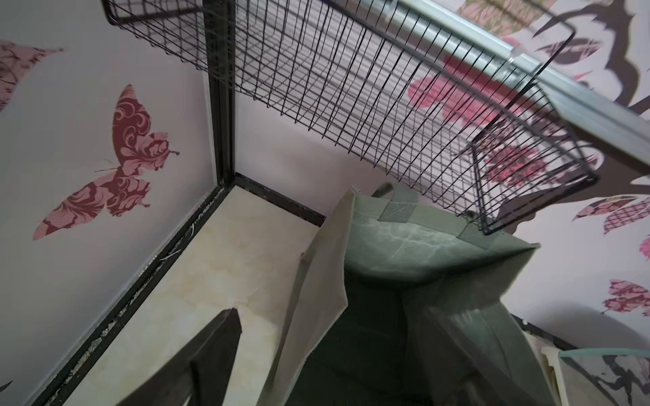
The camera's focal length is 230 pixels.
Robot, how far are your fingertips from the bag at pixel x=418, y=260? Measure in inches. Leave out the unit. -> 10.7
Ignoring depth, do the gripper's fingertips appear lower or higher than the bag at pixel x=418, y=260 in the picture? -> lower
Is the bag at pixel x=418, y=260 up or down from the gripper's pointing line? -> down
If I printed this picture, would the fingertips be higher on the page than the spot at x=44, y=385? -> yes
